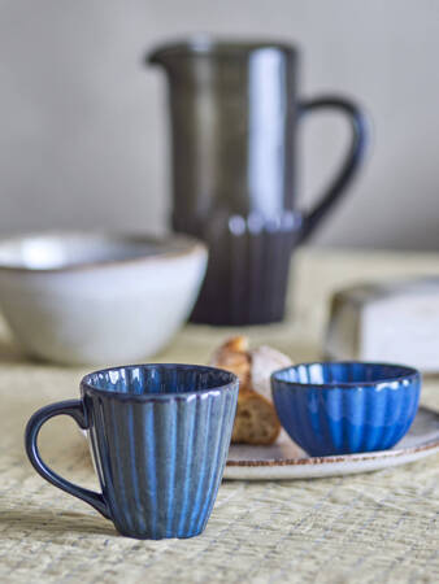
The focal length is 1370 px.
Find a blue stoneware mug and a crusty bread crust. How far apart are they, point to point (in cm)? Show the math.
Blue stoneware mug: at (151, 445), depth ~ 70.1 cm
Crusty bread crust: at (248, 399), depth ~ 87.0 cm
Difference in the image plane ~ 5.5 cm
Depth difference = 87.0 - 70.1 = 16.9 cm
Distance = sqrt(difference in the image plane**2 + depth difference**2) = sqrt(5.5**2 + 16.9**2) = 17.8 cm
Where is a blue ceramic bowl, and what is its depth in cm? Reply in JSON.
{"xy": [346, 405], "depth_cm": 80.0}
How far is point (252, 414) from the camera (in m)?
0.860
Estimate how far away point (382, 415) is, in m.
0.801
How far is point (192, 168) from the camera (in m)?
1.300
